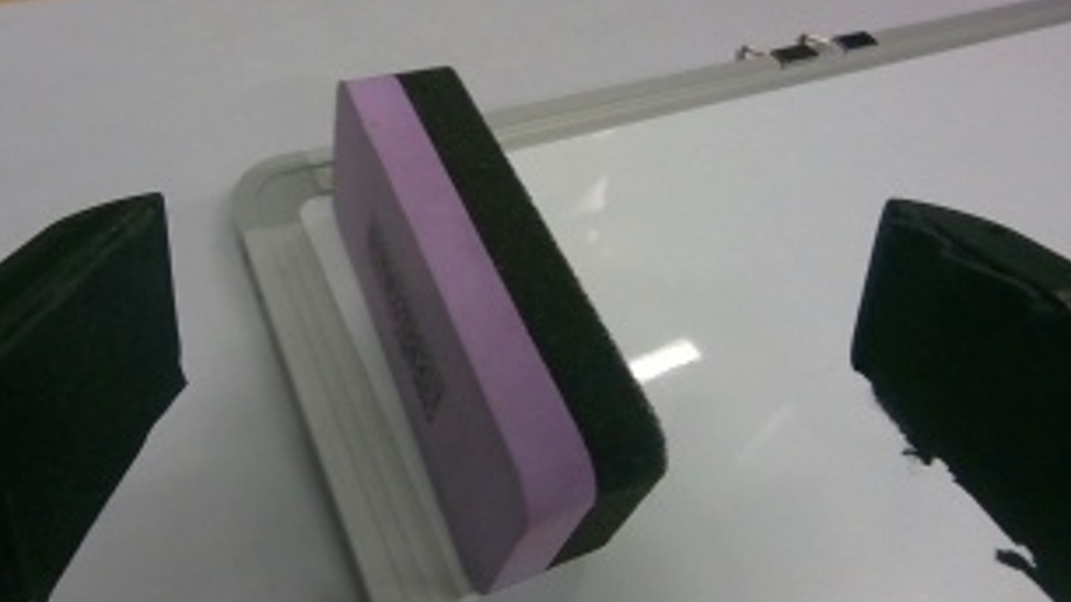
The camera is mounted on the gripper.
the purple-and-black foam eraser block at (533, 421) longest dimension - 107 millimeters
the purple-and-black foam eraser block at (533, 421) camera range - 125 millimeters
